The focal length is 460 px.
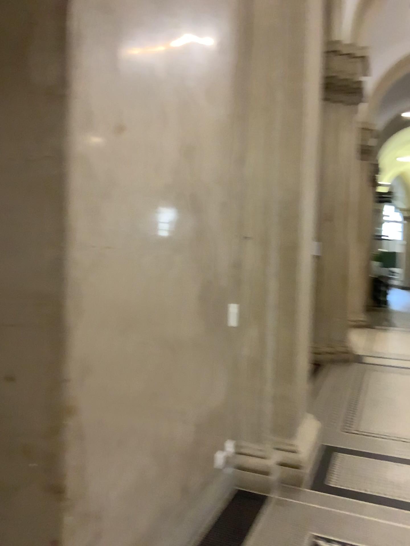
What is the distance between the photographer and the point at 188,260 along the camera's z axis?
2230 millimetres

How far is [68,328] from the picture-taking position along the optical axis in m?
1.43

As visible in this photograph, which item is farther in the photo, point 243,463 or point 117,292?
point 243,463

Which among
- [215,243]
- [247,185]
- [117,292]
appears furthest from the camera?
[247,185]

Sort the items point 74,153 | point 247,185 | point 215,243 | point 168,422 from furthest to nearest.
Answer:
point 247,185 > point 215,243 > point 168,422 > point 74,153

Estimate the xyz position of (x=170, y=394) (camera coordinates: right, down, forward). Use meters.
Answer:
(-0.16, 0.57, 2.12)

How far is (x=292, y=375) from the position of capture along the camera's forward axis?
126 inches

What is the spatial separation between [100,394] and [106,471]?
0.29m

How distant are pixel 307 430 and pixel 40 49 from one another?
287cm

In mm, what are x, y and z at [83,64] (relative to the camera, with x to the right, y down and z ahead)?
(-388, -657, 1448)

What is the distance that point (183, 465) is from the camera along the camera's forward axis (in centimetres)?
228

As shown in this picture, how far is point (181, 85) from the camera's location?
82.6 inches

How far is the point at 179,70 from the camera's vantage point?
207 cm

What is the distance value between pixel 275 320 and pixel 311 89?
1.62 meters

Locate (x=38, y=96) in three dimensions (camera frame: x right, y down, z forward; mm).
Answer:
(-524, -550, 1433)

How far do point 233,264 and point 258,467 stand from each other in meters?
1.36

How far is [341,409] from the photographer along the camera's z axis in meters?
4.62

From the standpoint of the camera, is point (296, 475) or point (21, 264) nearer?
point (21, 264)

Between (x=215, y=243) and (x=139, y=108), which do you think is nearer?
(x=139, y=108)

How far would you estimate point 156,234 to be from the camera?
1.92 metres

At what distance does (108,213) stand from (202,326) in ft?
3.37

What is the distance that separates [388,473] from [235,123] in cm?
269

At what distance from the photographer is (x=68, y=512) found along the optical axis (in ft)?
4.81
